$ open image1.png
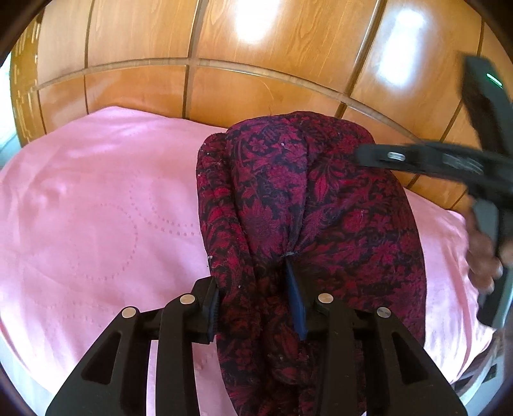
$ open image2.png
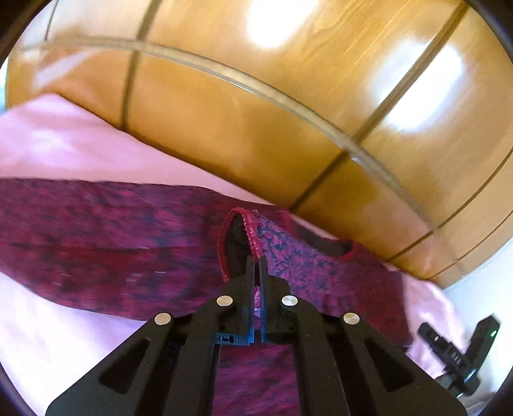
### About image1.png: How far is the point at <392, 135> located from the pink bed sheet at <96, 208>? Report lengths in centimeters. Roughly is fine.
69 centimetres

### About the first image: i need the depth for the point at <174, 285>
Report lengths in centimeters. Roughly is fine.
17 centimetres

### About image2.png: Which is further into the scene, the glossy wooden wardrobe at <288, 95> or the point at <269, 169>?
The point at <269, 169>

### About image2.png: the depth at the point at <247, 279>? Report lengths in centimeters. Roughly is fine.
10 centimetres

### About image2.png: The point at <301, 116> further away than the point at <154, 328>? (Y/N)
Y

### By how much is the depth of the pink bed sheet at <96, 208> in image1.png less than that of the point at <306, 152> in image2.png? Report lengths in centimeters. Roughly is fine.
13 centimetres

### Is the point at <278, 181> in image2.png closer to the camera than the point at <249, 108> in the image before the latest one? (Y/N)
Y

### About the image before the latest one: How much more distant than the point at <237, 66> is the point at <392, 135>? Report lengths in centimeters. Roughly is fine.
8 centimetres

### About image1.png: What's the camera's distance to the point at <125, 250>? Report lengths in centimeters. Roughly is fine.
18 centimetres

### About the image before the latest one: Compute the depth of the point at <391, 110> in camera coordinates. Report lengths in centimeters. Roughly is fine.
39 centimetres

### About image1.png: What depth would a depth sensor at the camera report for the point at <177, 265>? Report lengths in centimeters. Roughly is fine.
19 centimetres

